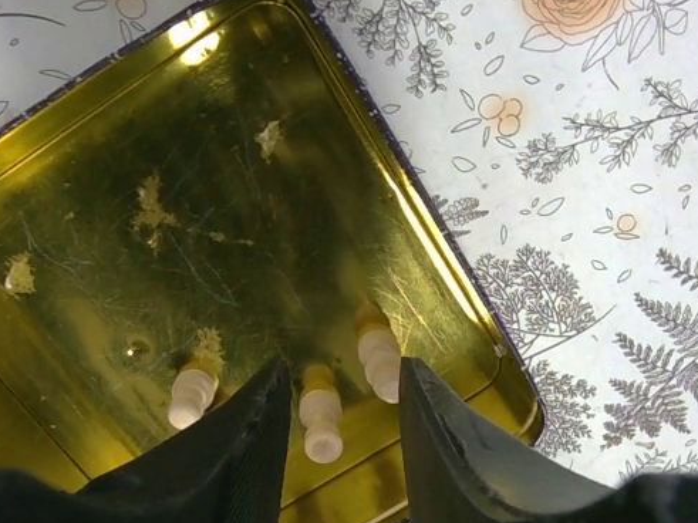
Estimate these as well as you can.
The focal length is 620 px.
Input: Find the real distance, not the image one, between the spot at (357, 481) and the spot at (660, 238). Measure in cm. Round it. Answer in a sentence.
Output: A straight line from the spot at (357, 481) to the spot at (660, 238) would be 15 cm long.
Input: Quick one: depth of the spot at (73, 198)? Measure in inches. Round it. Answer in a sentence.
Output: The spot at (73, 198) sits 9 in from the camera.
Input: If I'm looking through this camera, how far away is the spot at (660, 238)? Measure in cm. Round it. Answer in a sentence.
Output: The spot at (660, 238) is at a depth of 24 cm.
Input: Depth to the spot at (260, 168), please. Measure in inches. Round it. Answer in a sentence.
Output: From the viewpoint of this photo, the spot at (260, 168) is 9 in away.
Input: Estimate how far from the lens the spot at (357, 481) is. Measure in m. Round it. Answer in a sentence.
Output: From where the picture was taken, the spot at (357, 481) is about 0.24 m away.
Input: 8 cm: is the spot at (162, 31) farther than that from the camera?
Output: Yep.
